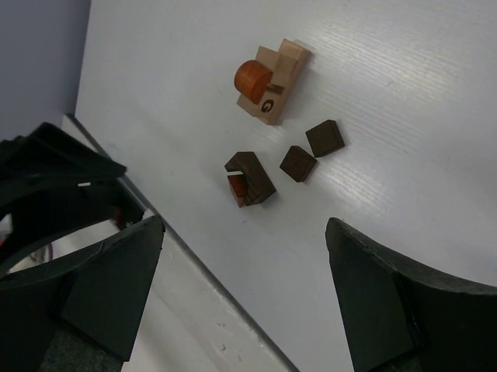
In this view, are the fingertips located to the left of the dark brown wooden cube at pixel column 324, row 137? Answer yes or no.
yes
The dark brown wooden cube at pixel column 324, row 137 stays where it is. Does the rounded reddish-brown wooden block at pixel column 252, row 77 need to move up or down in the image to get there?
down
